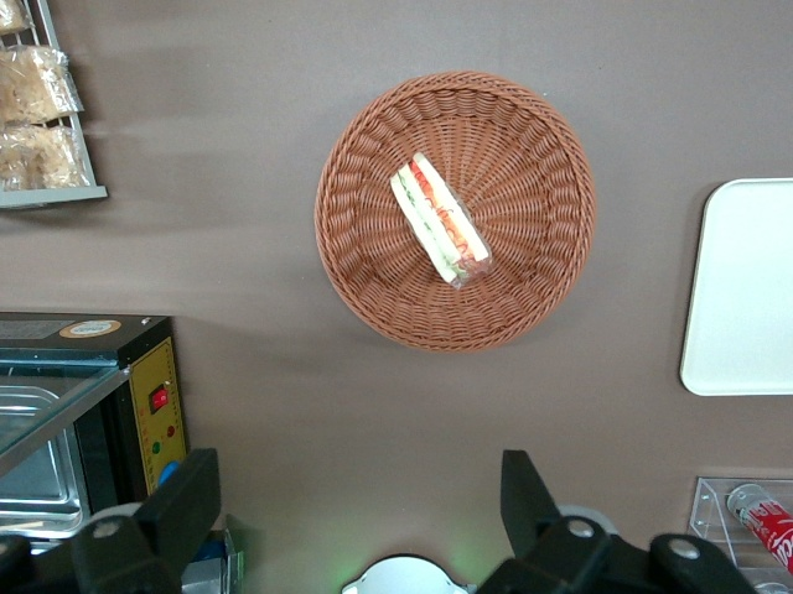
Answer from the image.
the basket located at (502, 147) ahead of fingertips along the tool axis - 39.0 cm
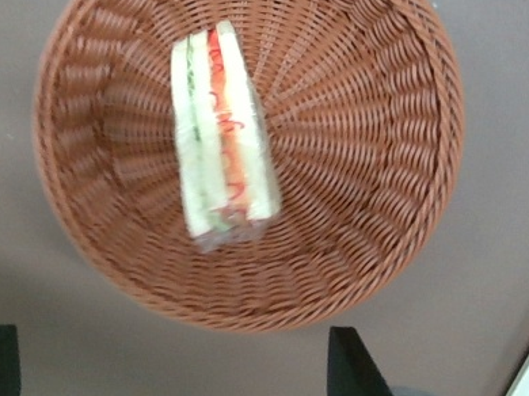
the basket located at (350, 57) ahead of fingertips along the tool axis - 23.5 cm
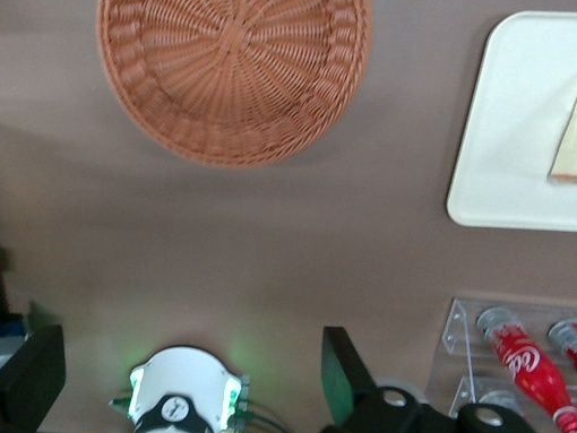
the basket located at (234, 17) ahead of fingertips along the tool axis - 37.2 cm
